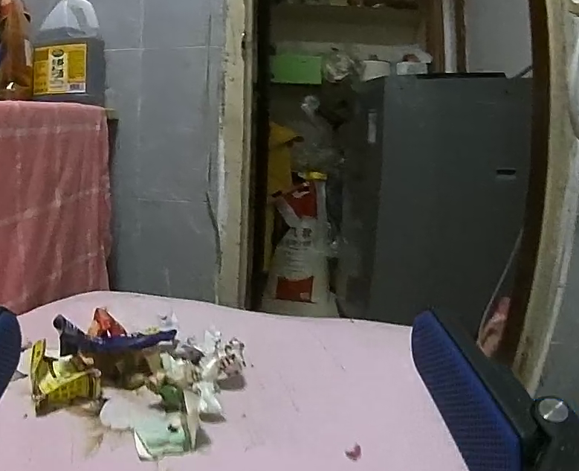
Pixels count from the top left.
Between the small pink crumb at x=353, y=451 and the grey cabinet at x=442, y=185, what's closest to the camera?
small pink crumb

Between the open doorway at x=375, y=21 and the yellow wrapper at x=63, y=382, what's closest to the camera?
yellow wrapper

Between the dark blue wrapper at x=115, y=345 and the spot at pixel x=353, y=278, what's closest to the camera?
dark blue wrapper at x=115, y=345

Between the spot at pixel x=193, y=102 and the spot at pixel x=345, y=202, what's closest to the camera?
spot at pixel x=193, y=102

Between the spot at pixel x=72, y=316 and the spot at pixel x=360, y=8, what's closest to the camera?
spot at pixel x=72, y=316

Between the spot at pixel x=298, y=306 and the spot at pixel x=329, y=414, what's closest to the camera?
spot at pixel x=329, y=414

